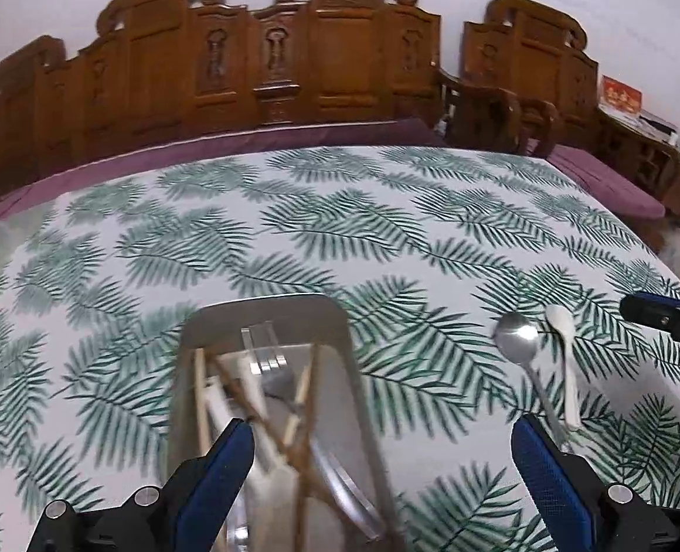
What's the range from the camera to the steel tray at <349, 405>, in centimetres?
Approx. 25.1 centimetres
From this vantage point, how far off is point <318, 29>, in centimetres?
Approx. 108.5 centimetres
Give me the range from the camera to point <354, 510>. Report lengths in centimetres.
Approx. 18.9 centimetres
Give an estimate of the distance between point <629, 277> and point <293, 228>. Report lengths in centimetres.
Approx. 46.9 centimetres
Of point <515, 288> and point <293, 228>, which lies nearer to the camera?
Point <515, 288>
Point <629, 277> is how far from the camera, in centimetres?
Approx. 38.9 centimetres
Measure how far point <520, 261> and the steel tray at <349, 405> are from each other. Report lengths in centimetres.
Approx. 28.4 centimetres
